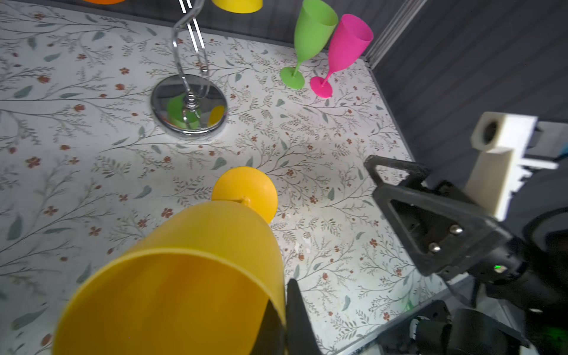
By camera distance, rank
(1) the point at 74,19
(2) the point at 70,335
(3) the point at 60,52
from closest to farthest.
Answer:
1. (2) the point at 70,335
2. (3) the point at 60,52
3. (1) the point at 74,19

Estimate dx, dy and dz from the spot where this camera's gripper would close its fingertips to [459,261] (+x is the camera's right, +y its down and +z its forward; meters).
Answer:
(0.146, 0.014, 0.070)

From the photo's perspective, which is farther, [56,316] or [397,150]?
[397,150]

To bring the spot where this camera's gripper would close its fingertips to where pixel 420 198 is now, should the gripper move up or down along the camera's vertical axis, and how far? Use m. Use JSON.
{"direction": "up", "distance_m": 0.035}

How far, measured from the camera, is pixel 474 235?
0.488 ft

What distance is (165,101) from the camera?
1.253ft

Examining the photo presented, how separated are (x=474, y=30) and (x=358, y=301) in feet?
2.234

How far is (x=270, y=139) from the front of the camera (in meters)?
0.458

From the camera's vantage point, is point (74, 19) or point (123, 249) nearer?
point (123, 249)

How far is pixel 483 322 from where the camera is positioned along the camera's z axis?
298 mm

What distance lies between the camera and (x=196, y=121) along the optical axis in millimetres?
389

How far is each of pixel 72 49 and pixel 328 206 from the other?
58.2 cm

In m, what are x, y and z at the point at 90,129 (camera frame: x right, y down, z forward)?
(-0.330, -0.078, 0.339)

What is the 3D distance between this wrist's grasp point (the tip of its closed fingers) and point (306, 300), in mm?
301

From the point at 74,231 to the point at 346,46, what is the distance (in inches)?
22.99

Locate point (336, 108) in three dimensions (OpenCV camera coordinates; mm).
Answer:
(152, -189, 577)

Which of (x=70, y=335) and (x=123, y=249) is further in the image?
(x=123, y=249)

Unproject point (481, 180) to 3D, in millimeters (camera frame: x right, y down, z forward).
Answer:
(177, 2, 179)

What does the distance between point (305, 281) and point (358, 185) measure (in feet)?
0.822

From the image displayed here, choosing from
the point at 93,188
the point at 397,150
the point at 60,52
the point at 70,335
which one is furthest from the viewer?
the point at 397,150

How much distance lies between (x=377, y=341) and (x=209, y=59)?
0.668m

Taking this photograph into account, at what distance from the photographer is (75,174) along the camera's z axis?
1.010 feet

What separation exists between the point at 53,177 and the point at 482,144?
0.538 meters

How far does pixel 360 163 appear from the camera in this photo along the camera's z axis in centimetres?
52.6

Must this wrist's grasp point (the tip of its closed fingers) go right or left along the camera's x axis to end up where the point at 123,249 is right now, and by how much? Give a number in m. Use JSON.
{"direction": "left", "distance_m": 0.237}

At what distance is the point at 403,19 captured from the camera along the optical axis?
2.154 ft

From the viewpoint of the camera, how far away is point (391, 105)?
739 millimetres
